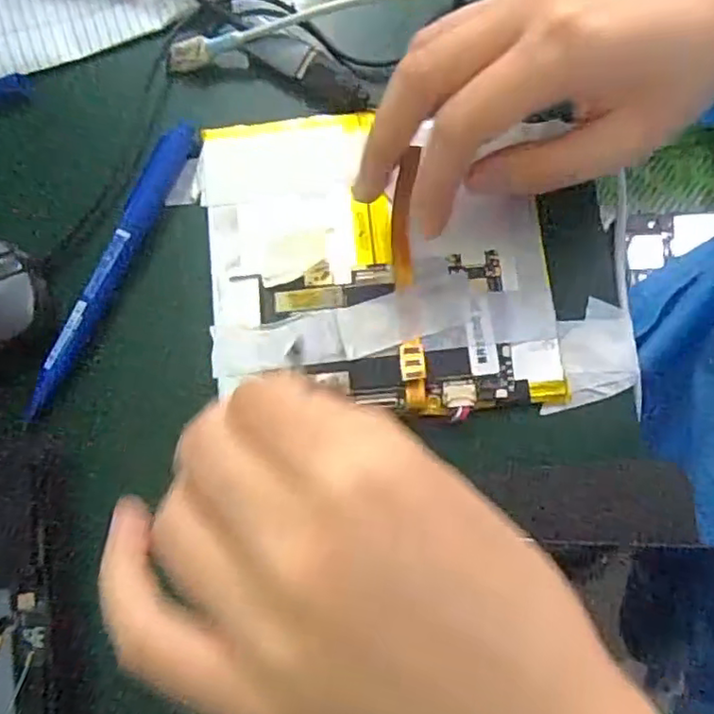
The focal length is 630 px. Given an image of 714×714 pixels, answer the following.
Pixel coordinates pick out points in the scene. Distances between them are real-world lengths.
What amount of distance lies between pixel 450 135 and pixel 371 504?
121 mm

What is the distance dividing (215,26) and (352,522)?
235 millimetres

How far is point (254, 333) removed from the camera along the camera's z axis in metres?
0.240

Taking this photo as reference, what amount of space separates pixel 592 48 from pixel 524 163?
38 mm

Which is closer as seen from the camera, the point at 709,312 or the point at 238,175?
the point at 238,175

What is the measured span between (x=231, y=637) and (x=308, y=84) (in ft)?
0.704

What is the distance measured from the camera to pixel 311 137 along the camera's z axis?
0.256 m

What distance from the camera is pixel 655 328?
0.354m

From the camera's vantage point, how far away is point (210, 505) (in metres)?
0.139

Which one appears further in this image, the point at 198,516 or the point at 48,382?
the point at 48,382

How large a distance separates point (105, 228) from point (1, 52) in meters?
0.092

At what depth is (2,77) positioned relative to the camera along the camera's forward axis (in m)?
0.268

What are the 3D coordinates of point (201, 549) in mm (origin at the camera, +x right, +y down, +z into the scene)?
(-34, 42, 136)

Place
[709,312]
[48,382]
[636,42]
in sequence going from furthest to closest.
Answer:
[709,312] → [48,382] → [636,42]

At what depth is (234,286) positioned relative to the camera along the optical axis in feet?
0.807

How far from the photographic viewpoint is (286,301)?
241 mm

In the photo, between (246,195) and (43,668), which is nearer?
(43,668)

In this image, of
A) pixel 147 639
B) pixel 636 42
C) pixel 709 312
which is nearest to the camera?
pixel 147 639

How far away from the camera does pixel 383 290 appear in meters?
0.240

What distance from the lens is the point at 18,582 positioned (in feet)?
0.719

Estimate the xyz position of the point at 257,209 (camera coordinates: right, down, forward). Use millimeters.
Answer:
(-40, -59, 252)

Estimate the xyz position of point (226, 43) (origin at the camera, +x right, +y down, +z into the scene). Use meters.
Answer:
(-0.054, -0.130, 0.260)

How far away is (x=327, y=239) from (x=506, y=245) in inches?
2.76
